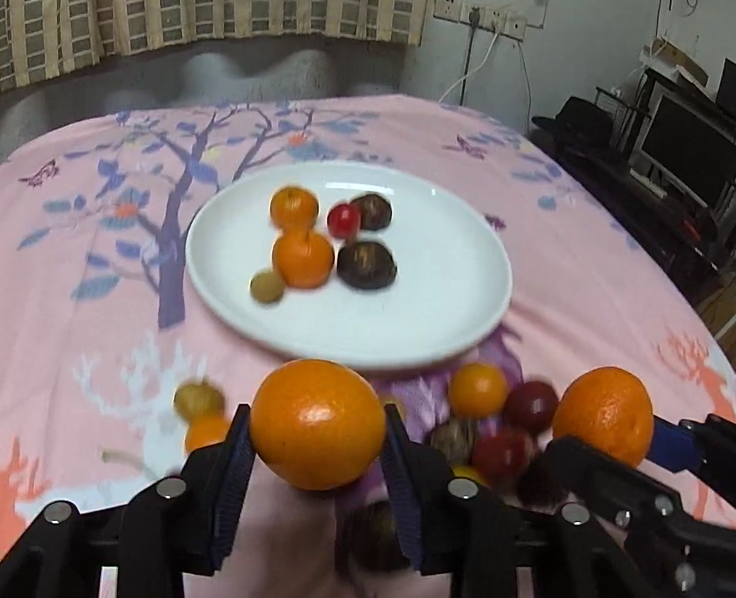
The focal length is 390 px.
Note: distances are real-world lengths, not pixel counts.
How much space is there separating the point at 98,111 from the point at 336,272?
37.79 inches

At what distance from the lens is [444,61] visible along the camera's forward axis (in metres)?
1.004

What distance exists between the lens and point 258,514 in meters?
0.171

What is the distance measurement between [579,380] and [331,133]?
476 mm

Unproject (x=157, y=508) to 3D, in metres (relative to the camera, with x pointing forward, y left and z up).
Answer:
(0.063, 0.043, -0.044)

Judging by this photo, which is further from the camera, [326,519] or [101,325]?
[101,325]

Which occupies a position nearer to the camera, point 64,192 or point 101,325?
point 101,325

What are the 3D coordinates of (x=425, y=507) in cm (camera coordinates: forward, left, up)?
(7.4, -1.4, -4.4)

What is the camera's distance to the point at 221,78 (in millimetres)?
852

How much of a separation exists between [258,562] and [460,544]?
139mm

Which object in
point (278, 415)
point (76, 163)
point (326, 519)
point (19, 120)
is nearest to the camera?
point (278, 415)

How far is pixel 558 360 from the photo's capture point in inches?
11.04

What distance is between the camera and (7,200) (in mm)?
313

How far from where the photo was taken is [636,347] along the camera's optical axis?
30.5 centimetres

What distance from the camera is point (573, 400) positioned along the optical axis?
120mm

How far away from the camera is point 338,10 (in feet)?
2.289

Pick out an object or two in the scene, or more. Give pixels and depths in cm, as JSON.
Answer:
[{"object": "pink deer-and-tree print tablecloth", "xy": [6, 347], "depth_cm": 19.4}, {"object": "round white ceramic plate", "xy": [446, 309], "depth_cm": 29.4}]

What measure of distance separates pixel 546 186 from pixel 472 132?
183mm
